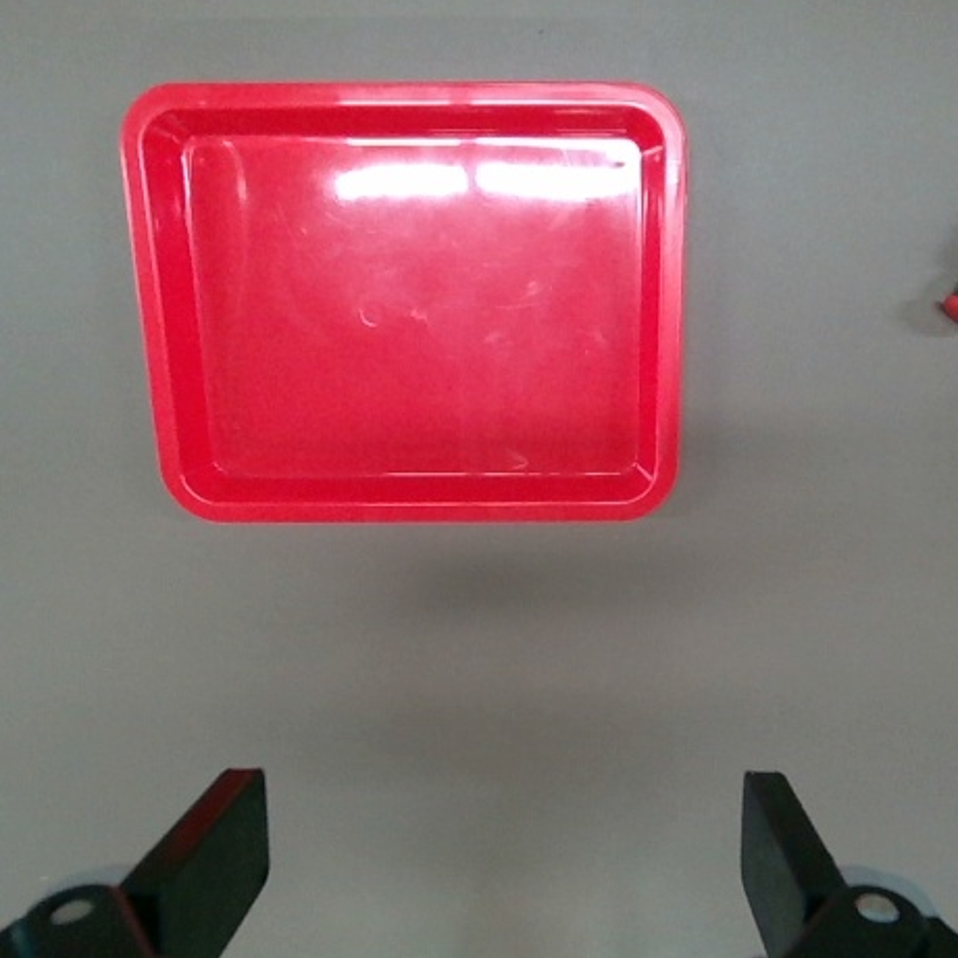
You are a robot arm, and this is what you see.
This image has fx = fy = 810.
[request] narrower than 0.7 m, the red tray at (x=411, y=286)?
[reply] Yes.
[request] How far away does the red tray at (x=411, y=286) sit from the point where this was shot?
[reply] 51.7 cm.
